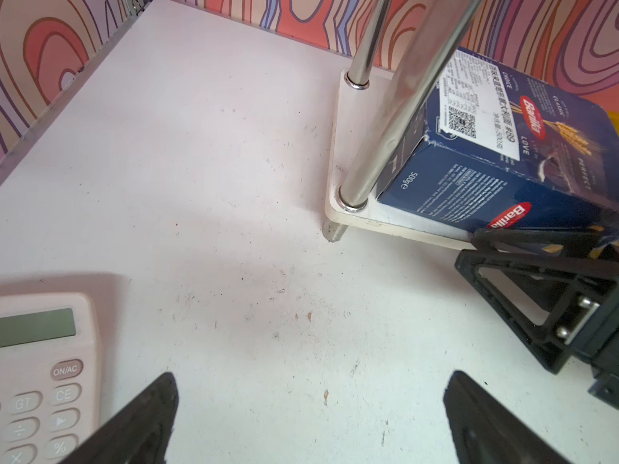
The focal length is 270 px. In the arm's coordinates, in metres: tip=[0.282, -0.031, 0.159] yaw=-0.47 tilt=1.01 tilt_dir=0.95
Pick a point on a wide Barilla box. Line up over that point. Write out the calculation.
Wide Barilla box: pixel (512, 153)
Where the gripper would land: (266, 397)
Offset right in the picture ~ 0.160 m
Offset up in the picture ~ 0.150 m
Picture right, in the arm's axes = (cos(yaw), sin(yaw)) = (cos(-0.47), sin(-0.47)) = (0.892, -0.453)
Picture up, in the arm's axes = (-sin(yaw), cos(yaw)) = (0.453, 0.892)
Move = offset right * picture right + offset up * picture up = 0.160 * (0.892, -0.453) + 0.150 * (0.453, 0.892) = (0.211, 0.061) m
Target = tip + move = (0.282, -0.031) + (0.211, 0.061) = (0.493, 0.030) m
Length of the move = sqrt(0.211**2 + 0.061**2) = 0.220 m
Lined up before moving (within 0.02 m)? 0.220 >= 0.02, so no
